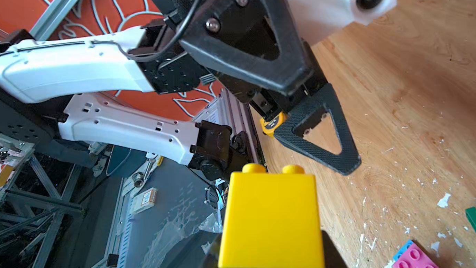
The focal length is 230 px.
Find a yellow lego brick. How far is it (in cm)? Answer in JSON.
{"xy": [270, 252], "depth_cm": 7.4}
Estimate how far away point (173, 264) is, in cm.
51.1
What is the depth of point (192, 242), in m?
0.513
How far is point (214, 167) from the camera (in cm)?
43.6
